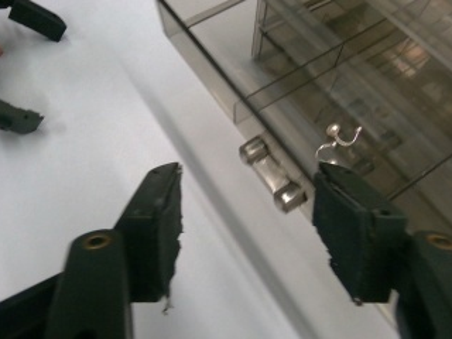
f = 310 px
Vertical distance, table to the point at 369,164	2 cm
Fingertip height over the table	10 cm
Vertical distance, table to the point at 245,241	0 cm
